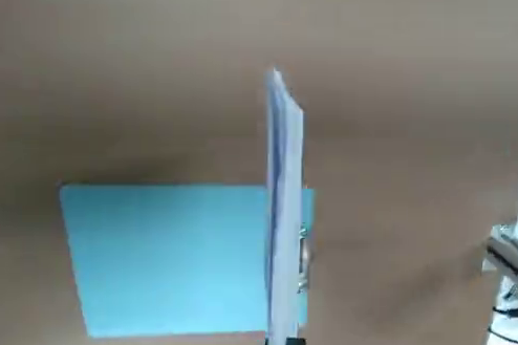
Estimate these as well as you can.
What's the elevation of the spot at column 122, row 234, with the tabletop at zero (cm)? It's 0.0 cm up.
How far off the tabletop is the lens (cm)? The camera is at 50.6 cm.
